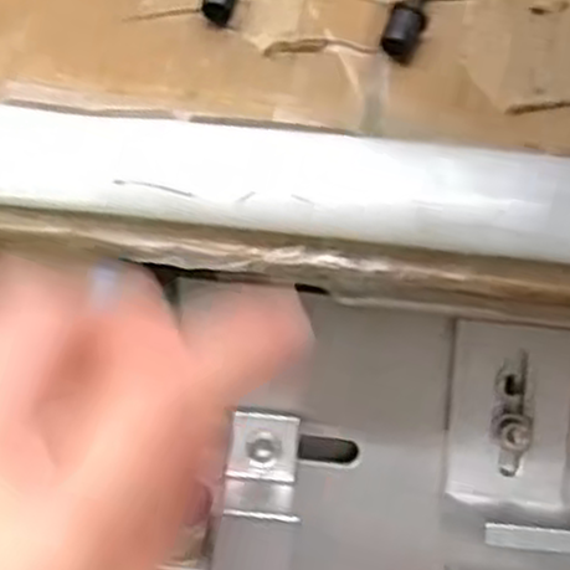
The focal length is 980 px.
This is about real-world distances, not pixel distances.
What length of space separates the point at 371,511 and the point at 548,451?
0.191ft

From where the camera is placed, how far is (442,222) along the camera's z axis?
231mm

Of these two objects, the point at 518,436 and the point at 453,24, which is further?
the point at 518,436

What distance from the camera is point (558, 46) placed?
0.858 ft

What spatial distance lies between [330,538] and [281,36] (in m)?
0.16

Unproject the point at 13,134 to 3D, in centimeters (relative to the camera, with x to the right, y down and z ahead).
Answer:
(-6.6, -3.7, 23.9)

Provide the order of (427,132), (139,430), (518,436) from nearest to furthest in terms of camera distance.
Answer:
(139,430) < (427,132) < (518,436)

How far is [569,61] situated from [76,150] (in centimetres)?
13.1

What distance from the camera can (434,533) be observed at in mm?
311

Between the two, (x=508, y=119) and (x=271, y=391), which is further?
(x=271, y=391)

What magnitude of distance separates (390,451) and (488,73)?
0.404ft

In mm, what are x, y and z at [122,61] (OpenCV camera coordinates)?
(-43, -60, 260)

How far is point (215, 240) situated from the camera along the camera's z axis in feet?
0.79

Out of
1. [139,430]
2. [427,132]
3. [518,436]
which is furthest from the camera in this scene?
[518,436]

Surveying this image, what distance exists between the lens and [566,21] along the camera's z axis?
0.866ft

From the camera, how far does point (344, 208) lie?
0.23 meters

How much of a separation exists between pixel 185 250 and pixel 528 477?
0.14 metres

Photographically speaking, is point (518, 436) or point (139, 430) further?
point (518, 436)

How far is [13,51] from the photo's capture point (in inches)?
10.31

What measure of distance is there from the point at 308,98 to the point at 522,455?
0.434 ft

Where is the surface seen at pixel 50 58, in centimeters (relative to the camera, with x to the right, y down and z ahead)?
(-6.3, -6.0, 26.0)

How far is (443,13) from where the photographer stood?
264 mm

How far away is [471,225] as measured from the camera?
23.0cm
